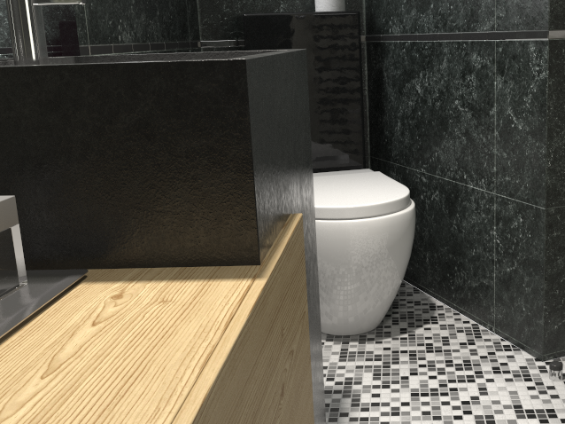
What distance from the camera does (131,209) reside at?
4.12ft

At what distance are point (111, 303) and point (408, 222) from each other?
1663 mm

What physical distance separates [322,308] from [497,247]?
2.16ft

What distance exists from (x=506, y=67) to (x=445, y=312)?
3.36 feet

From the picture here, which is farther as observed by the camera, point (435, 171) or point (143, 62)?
point (435, 171)

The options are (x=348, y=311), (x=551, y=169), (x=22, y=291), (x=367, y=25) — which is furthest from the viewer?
(x=367, y=25)

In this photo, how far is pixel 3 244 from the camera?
38.5 feet

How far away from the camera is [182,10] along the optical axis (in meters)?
3.14

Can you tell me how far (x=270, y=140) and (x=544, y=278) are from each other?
4.62 feet

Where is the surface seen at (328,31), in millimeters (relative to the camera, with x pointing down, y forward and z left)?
(-753, 3240, -198)

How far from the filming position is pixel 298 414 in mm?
1465

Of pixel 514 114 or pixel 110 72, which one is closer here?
pixel 110 72

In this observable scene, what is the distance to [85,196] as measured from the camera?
1.26 metres

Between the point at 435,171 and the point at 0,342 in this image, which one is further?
the point at 435,171

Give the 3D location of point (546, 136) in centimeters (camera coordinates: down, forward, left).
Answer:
(-24, 233, -82)

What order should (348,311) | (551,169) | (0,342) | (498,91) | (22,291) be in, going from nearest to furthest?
(0,342) → (22,291) → (551,169) → (498,91) → (348,311)

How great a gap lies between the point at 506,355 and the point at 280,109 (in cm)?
149

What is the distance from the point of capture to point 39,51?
161 centimetres

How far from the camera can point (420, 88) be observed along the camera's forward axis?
3.08m

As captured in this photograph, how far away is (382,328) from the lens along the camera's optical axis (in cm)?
290

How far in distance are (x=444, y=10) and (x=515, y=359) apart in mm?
1293

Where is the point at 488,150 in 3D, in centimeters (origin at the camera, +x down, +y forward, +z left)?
(-22, 265, -72)

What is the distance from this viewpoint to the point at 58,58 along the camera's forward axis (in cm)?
191
